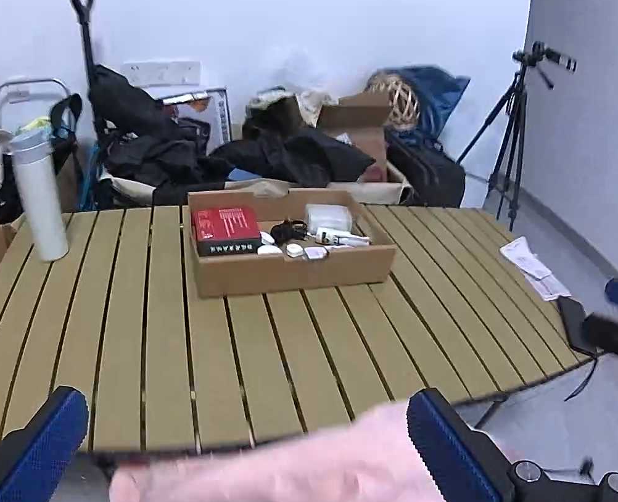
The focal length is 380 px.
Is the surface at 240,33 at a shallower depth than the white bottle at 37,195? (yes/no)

No.

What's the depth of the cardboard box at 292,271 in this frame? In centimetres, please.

Roughly 55.6 cm.

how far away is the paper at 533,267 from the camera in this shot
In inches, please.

Roughly 30.5 in.

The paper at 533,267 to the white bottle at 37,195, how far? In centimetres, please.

Roughly 99.9 cm.

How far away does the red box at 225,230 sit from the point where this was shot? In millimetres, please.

Roughly 620 mm.

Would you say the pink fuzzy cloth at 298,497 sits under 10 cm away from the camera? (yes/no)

No.

